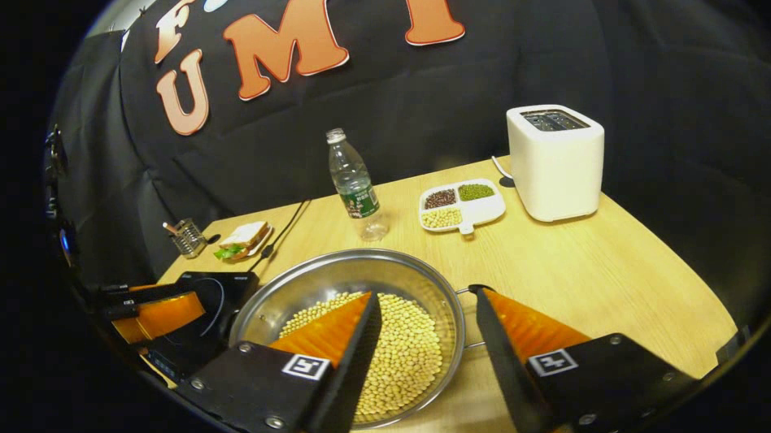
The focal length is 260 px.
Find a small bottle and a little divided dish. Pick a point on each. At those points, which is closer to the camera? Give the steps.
Small bottle: pixel (348, 172), depth ≈ 41.4 cm
Little divided dish: pixel (460, 205), depth ≈ 48.3 cm
Comparison: 41.4 < 48.3
Answer: small bottle
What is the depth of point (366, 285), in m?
0.321
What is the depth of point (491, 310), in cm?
12.2
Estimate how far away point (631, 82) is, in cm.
57.3
